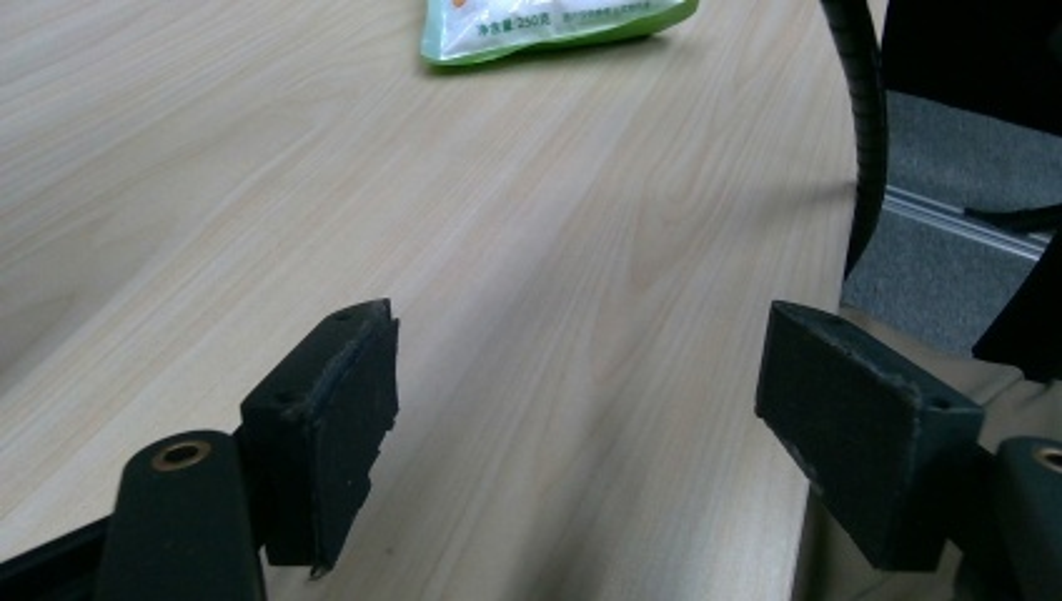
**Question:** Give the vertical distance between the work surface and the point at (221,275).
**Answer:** Relative to the work surface, the height of the point at (221,275) is 0.0 centimetres.

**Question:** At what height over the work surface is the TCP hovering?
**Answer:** To bring its tips level with the work surface, the hand must descend 5.7 centimetres.

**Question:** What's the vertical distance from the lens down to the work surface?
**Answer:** The camera is 14.9 centimetres above the work surface.

